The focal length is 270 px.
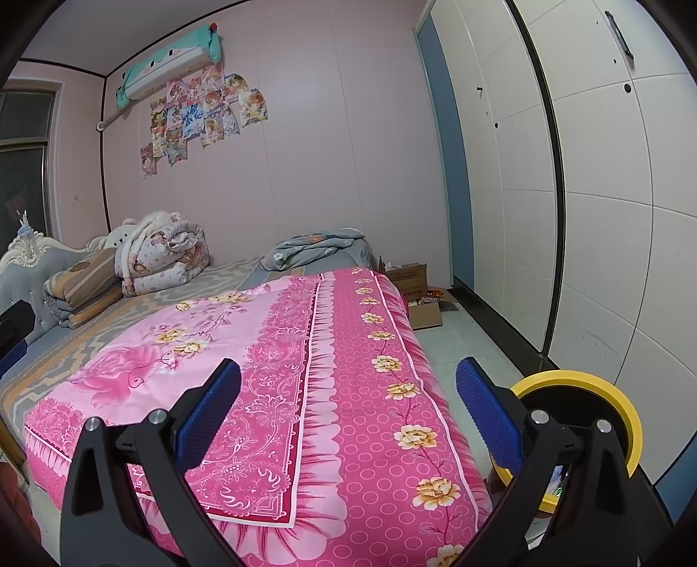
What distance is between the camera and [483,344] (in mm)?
1336

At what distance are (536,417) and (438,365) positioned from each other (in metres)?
1.32

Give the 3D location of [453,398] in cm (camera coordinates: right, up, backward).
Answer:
(44.6, -49.8, -101.9)

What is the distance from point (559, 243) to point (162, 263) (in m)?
1.99

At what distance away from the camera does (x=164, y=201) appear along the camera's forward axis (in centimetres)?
174.9

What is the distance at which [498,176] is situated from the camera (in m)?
1.02

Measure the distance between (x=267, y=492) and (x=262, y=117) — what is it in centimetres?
202.8

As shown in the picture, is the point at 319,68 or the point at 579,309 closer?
the point at 579,309

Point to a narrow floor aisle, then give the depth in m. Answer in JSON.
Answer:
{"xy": [471, 345], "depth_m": 1.363}

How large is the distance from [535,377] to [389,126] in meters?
1.76

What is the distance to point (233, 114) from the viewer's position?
1551 millimetres

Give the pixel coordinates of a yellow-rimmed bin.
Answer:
(610, 401)

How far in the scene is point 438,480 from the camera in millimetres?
212

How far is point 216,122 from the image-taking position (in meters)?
1.56

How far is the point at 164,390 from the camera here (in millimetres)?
404

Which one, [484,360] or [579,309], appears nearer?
[579,309]

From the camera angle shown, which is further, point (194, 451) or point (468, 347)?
point (468, 347)

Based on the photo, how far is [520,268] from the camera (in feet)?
3.27

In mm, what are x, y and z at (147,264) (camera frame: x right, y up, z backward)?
(-1261, 112, -1319)
